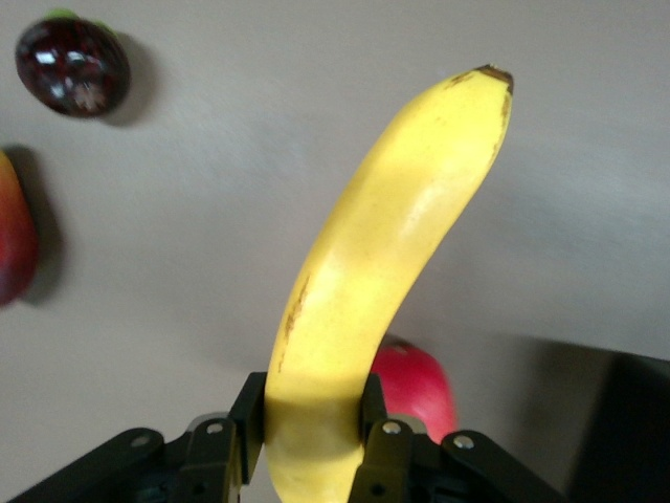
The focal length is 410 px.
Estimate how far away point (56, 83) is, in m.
0.240
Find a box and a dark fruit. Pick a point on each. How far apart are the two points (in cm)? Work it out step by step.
Box: pixel (639, 439), depth ≈ 25.5 cm
Dark fruit: pixel (70, 64), depth ≈ 23.8 cm
Gap across the image ≈ 41.8 cm
Depth gap = 25.5 - 23.8 = 1.7 cm
Total distance = √(gap across the image² + depth gap²) = √(41.8² + 1.7²) = 41.8 cm
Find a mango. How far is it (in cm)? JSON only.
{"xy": [13, 246], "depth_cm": 27.6}
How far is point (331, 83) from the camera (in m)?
0.273
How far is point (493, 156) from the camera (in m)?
0.131
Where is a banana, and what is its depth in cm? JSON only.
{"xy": [387, 242], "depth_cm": 12.6}
